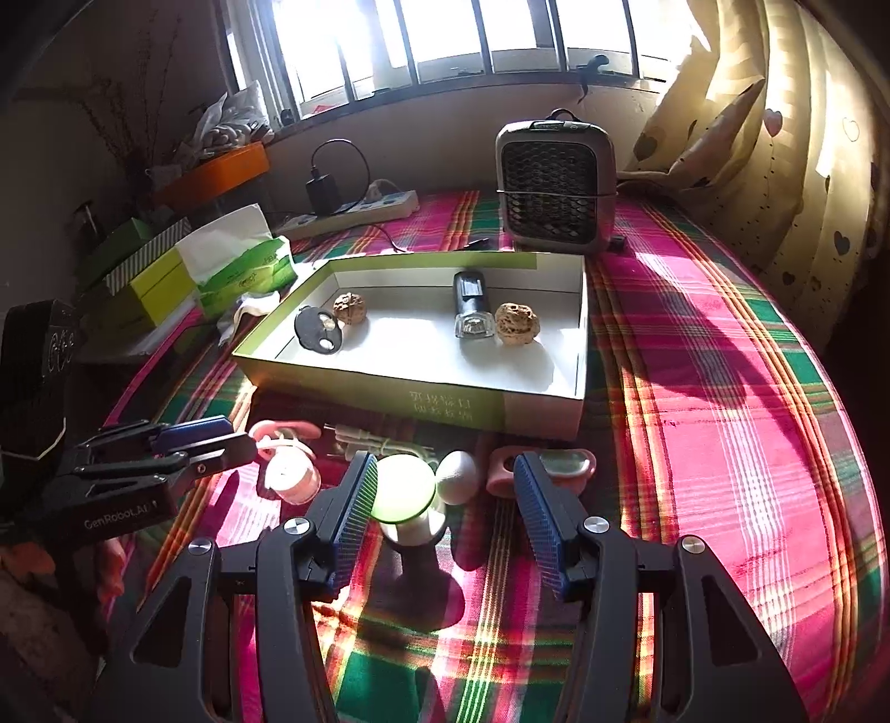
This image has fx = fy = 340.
### Which one's further back, the pink case or the power strip? Tell me briefly.
I'd go with the power strip.

### depth from camera for the white egg
Measure in inches. Round it. Tell me briefly.
Roughly 6 inches from the viewpoint.

### Distance of the open cardboard box from the lens in inches? Round it. Tell me briefly.
7 inches from the camera.

### What distance is the small grey heater from the camera at in inches? Round it. Tell me briefly.
Its depth is about 10 inches.

